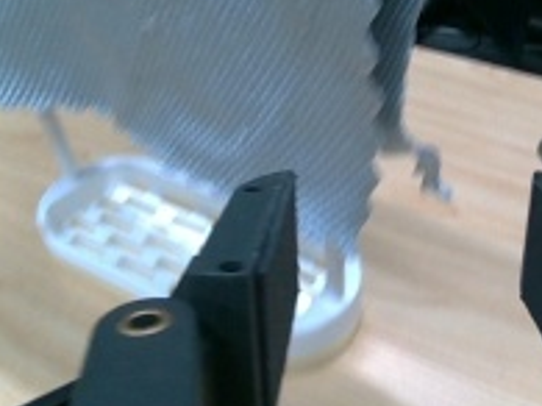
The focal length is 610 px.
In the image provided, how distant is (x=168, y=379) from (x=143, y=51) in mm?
160

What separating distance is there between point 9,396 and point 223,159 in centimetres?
13.3

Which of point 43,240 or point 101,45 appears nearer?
point 101,45

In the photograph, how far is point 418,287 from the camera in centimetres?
27.6

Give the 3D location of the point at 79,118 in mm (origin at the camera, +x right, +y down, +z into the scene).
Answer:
(-123, -56, 420)

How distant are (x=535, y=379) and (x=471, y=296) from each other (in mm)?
49

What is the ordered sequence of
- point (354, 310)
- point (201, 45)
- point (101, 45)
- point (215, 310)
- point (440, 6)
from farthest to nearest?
1. point (440, 6)
2. point (354, 310)
3. point (101, 45)
4. point (201, 45)
5. point (215, 310)

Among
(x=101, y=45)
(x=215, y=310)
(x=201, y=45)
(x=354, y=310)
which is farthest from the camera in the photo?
(x=354, y=310)

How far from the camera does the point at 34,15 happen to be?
220mm

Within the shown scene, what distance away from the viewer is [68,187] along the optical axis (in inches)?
12.46

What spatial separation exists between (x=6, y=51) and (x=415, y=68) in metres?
0.30

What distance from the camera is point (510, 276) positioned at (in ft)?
0.90

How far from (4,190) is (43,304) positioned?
0.10 metres

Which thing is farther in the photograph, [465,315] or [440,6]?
[440,6]

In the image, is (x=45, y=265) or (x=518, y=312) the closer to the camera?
(x=518, y=312)

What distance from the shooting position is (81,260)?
0.945ft

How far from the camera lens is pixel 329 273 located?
238 millimetres

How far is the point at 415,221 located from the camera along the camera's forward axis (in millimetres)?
312

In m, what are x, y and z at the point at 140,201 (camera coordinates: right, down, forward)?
(-0.065, -0.001, 0.325)

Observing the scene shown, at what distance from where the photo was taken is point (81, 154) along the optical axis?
1.270 feet

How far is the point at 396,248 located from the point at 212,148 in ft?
0.42

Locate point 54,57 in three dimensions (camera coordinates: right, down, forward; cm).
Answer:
(-7.6, -5.2, 22.8)

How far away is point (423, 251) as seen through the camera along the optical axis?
29.5cm
